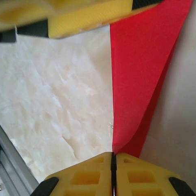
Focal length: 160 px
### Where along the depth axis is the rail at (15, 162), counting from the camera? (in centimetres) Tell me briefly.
From the viewpoint of this photo, the rail at (15, 162) is 23.3 cm away.

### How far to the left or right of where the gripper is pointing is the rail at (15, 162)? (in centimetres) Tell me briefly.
Measured sideways from the fingers, the position of the rail at (15, 162) is 14.4 cm left.

